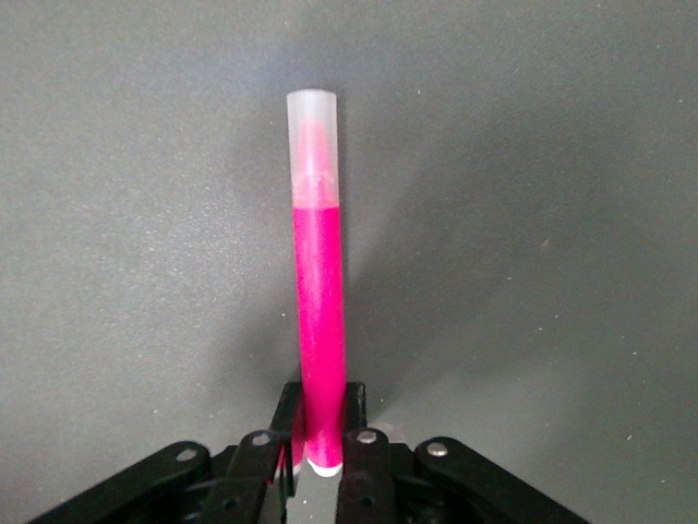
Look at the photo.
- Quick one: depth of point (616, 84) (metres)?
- 0.147m
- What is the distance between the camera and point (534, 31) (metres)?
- 0.141m
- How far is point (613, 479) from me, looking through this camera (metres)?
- 0.179m
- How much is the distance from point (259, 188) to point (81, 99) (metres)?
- 0.062m
